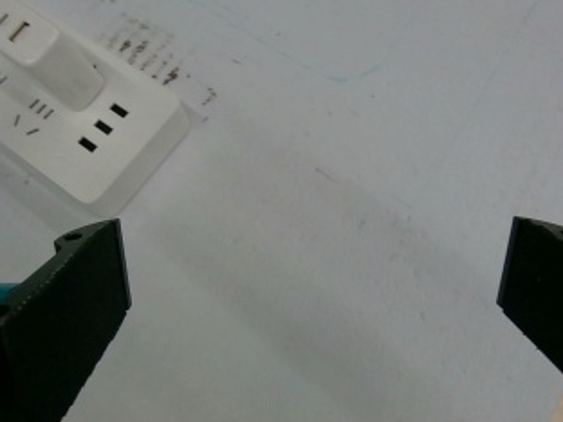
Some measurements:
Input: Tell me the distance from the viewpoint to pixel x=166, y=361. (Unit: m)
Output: 0.219m.
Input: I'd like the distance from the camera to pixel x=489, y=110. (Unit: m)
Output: 0.271m.
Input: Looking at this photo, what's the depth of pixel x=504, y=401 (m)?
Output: 0.216m.
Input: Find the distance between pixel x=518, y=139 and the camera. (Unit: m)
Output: 0.265m.
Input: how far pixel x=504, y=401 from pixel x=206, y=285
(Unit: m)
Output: 0.177m.
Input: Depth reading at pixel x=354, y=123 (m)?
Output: 0.266m.
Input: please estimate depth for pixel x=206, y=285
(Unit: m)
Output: 0.232m.
